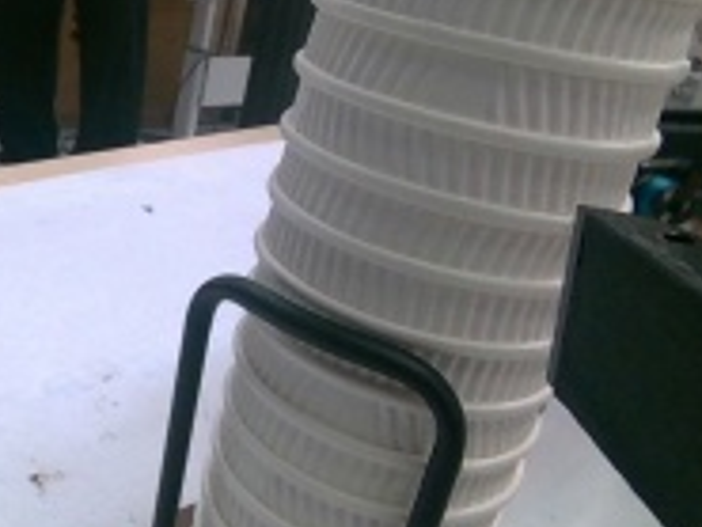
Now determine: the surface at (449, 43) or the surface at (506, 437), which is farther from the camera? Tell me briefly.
I'd go with the surface at (506, 437).
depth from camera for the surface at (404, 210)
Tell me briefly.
6.6 inches from the camera.
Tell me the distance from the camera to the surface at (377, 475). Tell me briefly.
About 7.4 inches.
